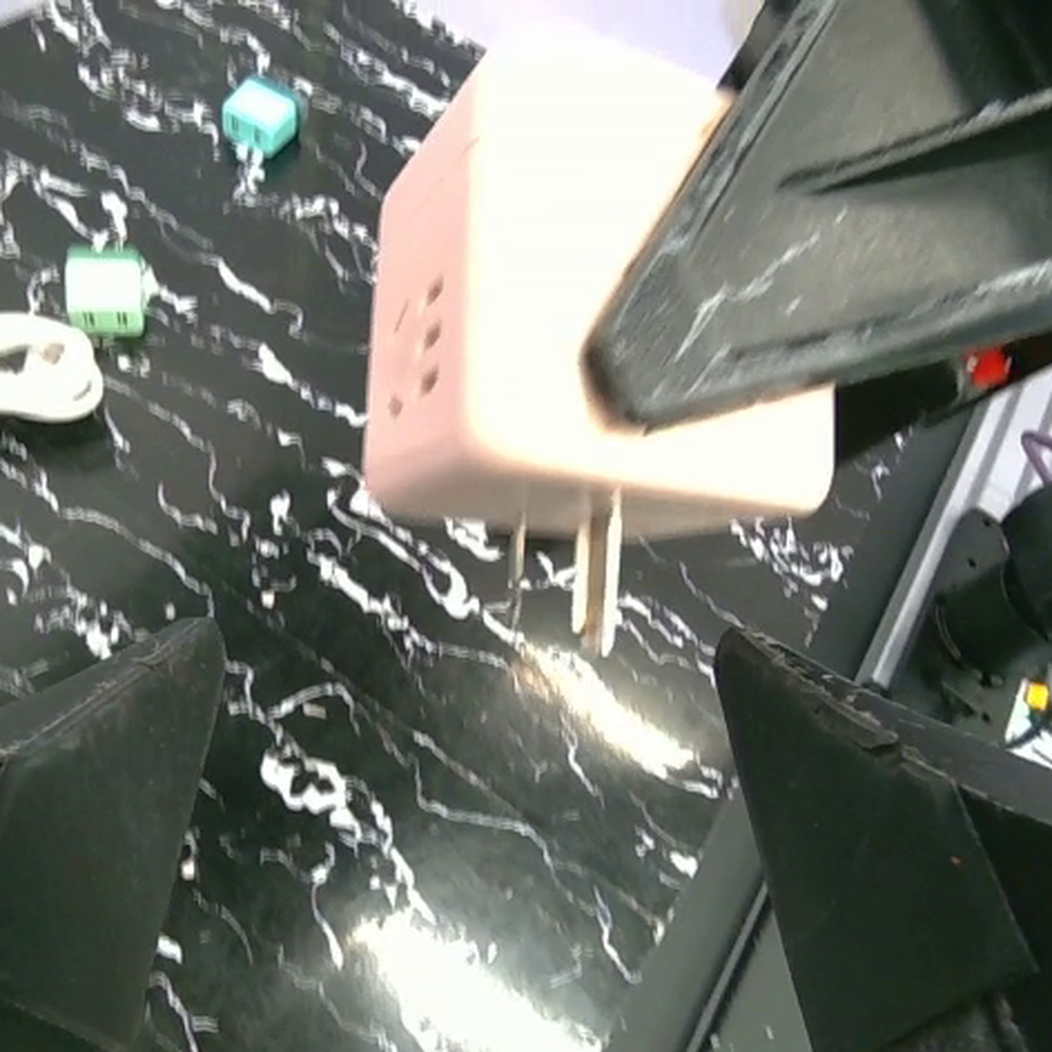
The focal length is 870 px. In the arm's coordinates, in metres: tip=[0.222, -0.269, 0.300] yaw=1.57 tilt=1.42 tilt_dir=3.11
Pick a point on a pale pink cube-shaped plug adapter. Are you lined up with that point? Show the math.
Pale pink cube-shaped plug adapter: at (515, 221)
Where the gripper would land if lowered straight down: (471, 655)
Offset right in the picture ≈ -0.009 m, after correcting for the viewing angle (in raw pixels, the point is right of the landing spot)
Offset up in the picture ≈ 0.026 m
Picture right, in the arm's axes = (cos(yaw), sin(yaw)) = (cos(1.57), sin(1.57)) = (0.001, 1.000)
Picture up, in the arm's axes = (-sin(yaw), cos(yaw)) = (-1.000, 0.001)
Move = offset right × picture right + offset up × picture up = -0.009 × (0.001, 1.000) + 0.026 × (-1.000, 0.001) = (-0.026, -0.009) m
Goal = tip + move = (0.222, -0.269) + (-0.026, -0.009) = (0.196, -0.278) m
Length of the move = √((-0.026)² + (-0.009)²) = 0.028 m
Lined up (within 0.02 m)? 0.028 ≥ 0.02, so no
